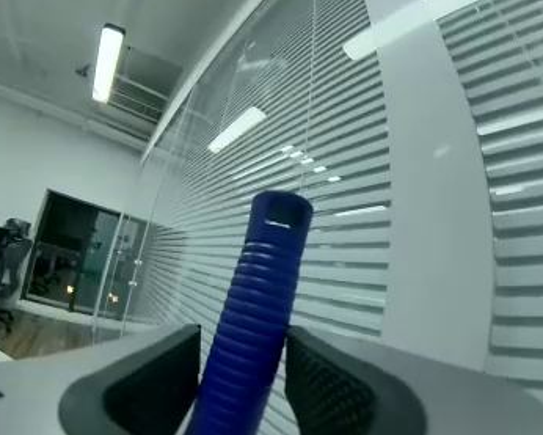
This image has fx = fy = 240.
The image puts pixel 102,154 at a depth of 336 centimeters.
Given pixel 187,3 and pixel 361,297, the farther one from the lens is pixel 187,3.
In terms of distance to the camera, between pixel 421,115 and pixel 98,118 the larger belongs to pixel 98,118.
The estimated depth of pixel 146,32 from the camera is 225 centimeters.
